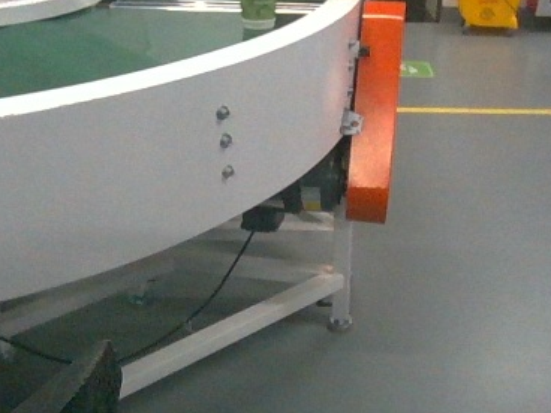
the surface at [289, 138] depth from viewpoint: 0.97 metres
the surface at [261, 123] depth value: 0.90 metres
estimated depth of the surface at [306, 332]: 1.59 metres
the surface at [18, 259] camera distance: 0.75 metres
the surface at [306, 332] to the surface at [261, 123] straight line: 0.84 metres
